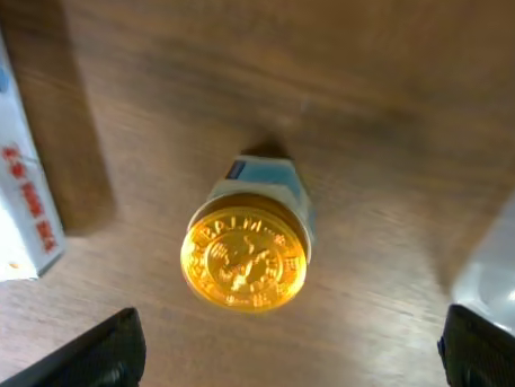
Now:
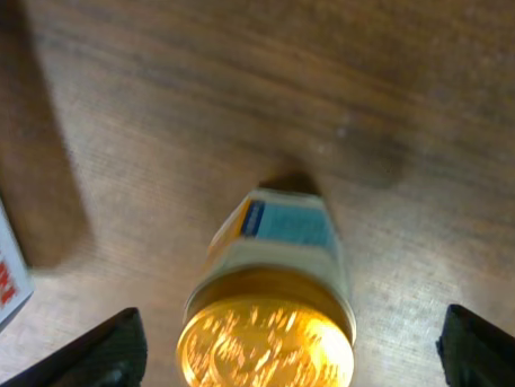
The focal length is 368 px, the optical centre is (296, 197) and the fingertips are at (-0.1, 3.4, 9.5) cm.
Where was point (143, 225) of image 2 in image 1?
[153, 188]
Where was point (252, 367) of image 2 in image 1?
[236, 262]
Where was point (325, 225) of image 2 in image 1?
[291, 176]
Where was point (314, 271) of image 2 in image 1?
[279, 199]
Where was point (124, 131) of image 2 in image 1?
[137, 113]
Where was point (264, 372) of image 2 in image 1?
[244, 267]
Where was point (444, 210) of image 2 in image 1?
[387, 168]
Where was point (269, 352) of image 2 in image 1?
[247, 249]
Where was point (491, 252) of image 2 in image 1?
[428, 201]
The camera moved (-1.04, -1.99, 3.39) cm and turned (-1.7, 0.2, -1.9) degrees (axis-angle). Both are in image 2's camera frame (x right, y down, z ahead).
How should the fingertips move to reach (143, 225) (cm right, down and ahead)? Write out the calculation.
Match in image 1: (153, 188)
Lens distortion: small
Corrected for the turn = (153, 188) rotated by (1.7, -0.2, 1.9) degrees = (152, 172)
Disparity in y = 172 - 225 = -53 px
Pixels from centre = 172 - 197 = -25 px
Depth = (focal length * move down - pixels from centre * move ahead) / disparity = (368 * (-1.99) - (-25) * 3.39) / (-53) = (-732.32 - (-84.75)) / (-53) = -647.57 / (-53) = 12.2 cm
Right of the camera = (x - centre x) * depth / focal length = (143 - 296) * 12.2 / 368 = -5.1 cm
Down from the camera = (y - centre y) * depth / focal length = (225 - 197) * 12.2 / 368 = 0.9 cm
Offset = (right, down, depth) - fingertips = (-5.1, 0.9, 12.2) - (-0.1, 3.4, 9.5) = (-5.0, -2.5, 2.7) cm
Between the fingers? no
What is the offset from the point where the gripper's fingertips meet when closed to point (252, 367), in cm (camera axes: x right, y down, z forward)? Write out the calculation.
Match in image 1: (236, 262)
Lens distortion: small
Corrected for the turn = (236, 262) rotated by (1.7, -0.2, 1.9) degrees = (233, 249)
Disparity in y = 249 - 367 = -118 px
Pixels from centre = 249 - 197 = 52 px
Depth = (focal length * move down - pixels from centre * move ahead) / disparity = (368 * (-1.99) - 52 * 3.39) / (-118) = (-732.32 - 176.28) / (-118) = -908.6 / (-118) = 7.7 cm
Right of the camera = (x - centre x) * depth / focal length = (252 - 296) * 7.7 / 368 = -0.9 cm
Down from the camera = (y - centre y) * depth / focal length = (367 - 197) * 7.7 / 368 = 3.6 cm
Offset = (right, down, depth) - fingertips = (-0.9, 3.6, 7.7) - (-0.1, 3.4, 9.5) = (-0.8, 0.2, -1.8) cm
Between the fingers? yes
